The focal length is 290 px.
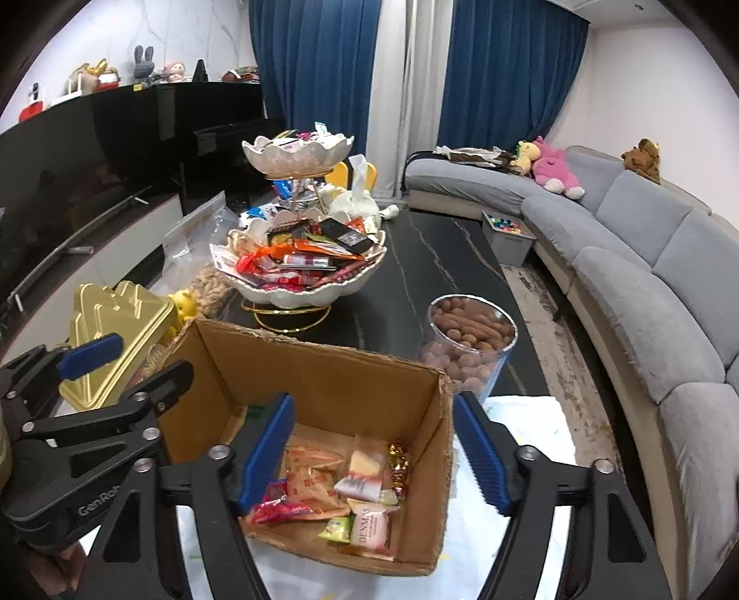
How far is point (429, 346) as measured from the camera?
0.929ft

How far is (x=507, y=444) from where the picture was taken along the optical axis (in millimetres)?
82

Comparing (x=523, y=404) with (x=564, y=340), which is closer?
(x=523, y=404)

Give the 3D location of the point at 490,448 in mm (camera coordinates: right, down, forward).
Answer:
(39, 43, 81)

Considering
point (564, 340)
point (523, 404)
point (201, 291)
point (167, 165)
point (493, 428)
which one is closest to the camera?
point (493, 428)

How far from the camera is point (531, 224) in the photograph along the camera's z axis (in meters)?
1.382

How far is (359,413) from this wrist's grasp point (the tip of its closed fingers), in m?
0.152

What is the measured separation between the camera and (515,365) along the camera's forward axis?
422 mm

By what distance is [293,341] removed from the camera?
221 millimetres

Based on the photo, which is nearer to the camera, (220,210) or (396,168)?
(220,210)

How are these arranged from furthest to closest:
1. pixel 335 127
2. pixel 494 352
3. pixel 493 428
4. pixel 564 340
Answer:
1. pixel 335 127
2. pixel 564 340
3. pixel 494 352
4. pixel 493 428

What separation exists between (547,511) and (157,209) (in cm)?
167.7

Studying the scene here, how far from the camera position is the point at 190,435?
229 mm

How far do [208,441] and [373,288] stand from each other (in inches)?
15.72

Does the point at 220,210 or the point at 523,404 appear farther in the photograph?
the point at 220,210

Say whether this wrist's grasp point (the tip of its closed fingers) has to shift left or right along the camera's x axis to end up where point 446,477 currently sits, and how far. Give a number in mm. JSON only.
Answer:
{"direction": "right", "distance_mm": 42}

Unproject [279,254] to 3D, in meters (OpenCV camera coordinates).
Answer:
(-0.141, -0.095, 0.403)

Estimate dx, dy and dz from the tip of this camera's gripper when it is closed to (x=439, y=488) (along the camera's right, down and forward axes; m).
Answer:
(0.038, 0.065, 0.016)

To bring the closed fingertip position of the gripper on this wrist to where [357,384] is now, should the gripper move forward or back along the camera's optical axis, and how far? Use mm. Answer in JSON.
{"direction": "forward", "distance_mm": 108}

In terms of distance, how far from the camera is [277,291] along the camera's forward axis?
0.344 meters

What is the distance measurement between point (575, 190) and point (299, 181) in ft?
6.151

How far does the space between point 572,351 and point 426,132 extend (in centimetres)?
204.7

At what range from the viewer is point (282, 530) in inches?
8.42

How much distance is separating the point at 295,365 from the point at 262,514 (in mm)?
145

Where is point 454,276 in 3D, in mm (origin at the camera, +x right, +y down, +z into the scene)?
(180, -92, 611)

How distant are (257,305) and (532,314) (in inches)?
46.74

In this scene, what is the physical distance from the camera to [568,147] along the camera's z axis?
6.041ft
